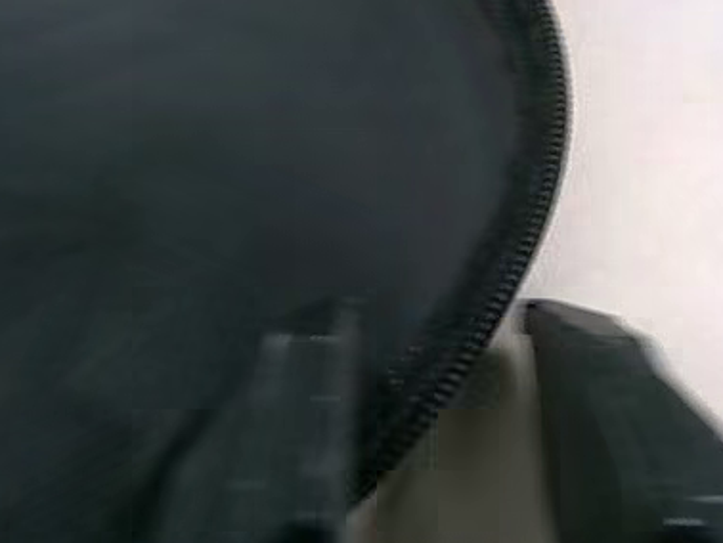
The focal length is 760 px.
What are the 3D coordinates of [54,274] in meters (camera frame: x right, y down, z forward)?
(-0.040, 0.000, 0.099)

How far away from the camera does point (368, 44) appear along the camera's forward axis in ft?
0.387

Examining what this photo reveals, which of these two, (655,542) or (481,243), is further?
(481,243)

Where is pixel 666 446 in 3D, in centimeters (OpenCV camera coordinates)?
(2.6, 1.5, 6.4)

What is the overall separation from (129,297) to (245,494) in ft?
0.148

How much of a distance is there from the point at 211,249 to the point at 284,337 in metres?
0.030

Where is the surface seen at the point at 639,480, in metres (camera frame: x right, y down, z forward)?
(0.023, 0.017, 0.062)

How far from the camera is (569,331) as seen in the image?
0.077 metres

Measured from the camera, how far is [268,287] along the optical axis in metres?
0.096

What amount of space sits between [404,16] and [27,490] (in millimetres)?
86

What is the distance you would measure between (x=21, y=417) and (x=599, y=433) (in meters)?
0.064

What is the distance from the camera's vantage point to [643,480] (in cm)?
6.2

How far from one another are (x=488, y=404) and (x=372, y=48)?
5.7 cm

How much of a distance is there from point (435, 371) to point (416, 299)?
0.011 meters

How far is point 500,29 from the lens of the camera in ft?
0.370

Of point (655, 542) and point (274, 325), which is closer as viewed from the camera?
point (655, 542)

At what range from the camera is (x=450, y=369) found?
0.275 feet

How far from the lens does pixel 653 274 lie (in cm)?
11.7

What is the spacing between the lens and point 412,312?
9.2 cm

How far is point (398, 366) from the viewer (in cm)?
8.8
